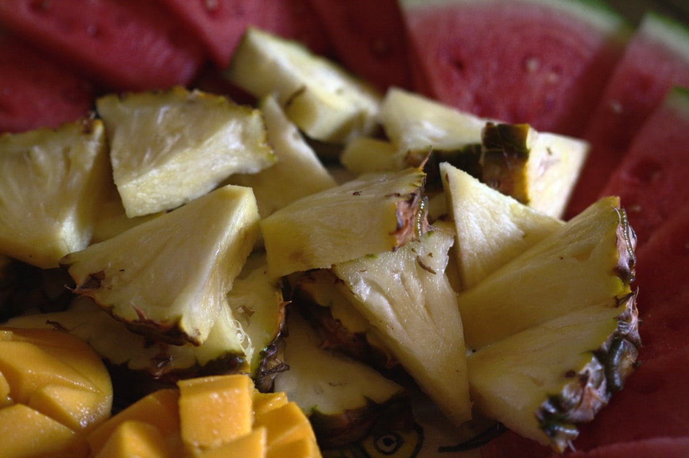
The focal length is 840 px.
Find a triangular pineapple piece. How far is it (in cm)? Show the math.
Pixel: (172, 266)
Opposite edges: (97, 303), (258, 220)
Size in pixels = √((258 - 97)² + (303 - 220)²) = 181 px
Physical size ≈ 5.1 cm
Distance = focal length · physical size / size in pixels = 840 · 5.1 / 181 = 23.7 cm
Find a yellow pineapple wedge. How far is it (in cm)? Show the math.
Pixel: (415, 316)
Opposite edges: (386, 252), (464, 422)
Size in pixels = √((464 - 386)² + (422 - 252)²) = 187 px
Physical size ≈ 5.3 cm
Distance = focal length · physical size / size in pixels = 840 · 5.3 / 187 = 23.8 cm
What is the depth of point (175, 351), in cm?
23.7
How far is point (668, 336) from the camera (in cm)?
24.8
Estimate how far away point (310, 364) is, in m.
0.25
